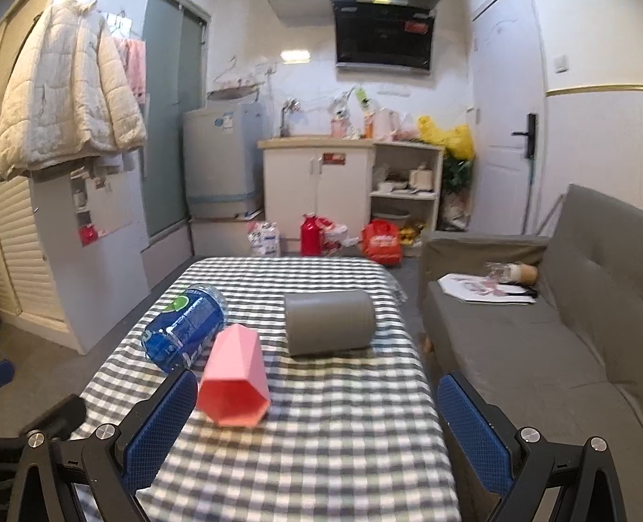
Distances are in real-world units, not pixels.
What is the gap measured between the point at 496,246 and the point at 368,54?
1688 mm

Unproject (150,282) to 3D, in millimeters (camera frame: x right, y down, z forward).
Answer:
(-1026, 111, 1517)

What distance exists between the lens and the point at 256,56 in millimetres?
1870

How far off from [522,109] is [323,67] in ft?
4.759

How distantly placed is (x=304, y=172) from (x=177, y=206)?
909 mm

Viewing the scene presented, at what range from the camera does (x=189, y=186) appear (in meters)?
1.845

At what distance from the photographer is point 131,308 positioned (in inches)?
51.10

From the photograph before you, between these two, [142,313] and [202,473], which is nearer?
[202,473]

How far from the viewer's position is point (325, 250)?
1698 millimetres

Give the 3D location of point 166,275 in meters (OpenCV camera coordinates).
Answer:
(-1.004, 0.079, 1.690)

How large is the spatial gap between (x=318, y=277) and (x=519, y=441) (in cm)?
46.3

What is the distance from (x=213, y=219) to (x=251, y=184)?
36.3 cm

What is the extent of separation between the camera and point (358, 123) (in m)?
2.024

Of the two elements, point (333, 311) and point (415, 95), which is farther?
point (415, 95)

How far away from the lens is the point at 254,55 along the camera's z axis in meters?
1.867

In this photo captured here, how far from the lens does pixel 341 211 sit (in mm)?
1898

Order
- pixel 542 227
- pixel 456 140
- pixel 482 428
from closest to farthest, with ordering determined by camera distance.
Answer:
1. pixel 482 428
2. pixel 542 227
3. pixel 456 140

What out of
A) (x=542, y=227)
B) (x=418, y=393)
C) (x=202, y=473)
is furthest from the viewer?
(x=542, y=227)

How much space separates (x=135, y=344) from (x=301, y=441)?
0.260 meters

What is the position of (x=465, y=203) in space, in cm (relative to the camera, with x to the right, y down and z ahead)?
(109.6, -45.6, 200.4)

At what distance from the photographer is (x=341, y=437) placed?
0.215 m

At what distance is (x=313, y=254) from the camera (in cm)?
168.1
